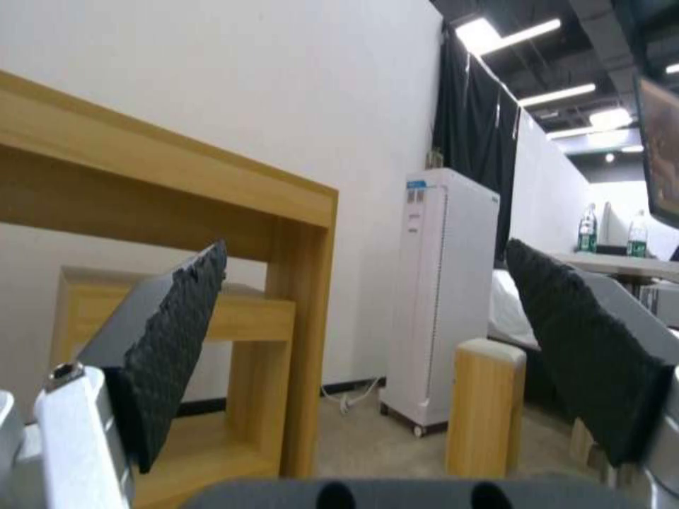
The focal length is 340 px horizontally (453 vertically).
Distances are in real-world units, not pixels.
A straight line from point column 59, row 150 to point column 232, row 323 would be 460mm long.
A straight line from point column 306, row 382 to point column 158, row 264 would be 719mm long.
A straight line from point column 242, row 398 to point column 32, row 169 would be 771mm long.
